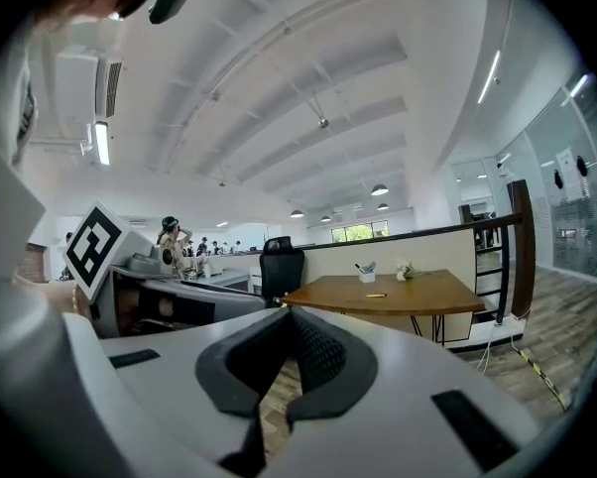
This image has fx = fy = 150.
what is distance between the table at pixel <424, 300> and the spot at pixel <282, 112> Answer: Approx. 334 cm
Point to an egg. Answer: I can't answer that: there isn't an egg in the photo.
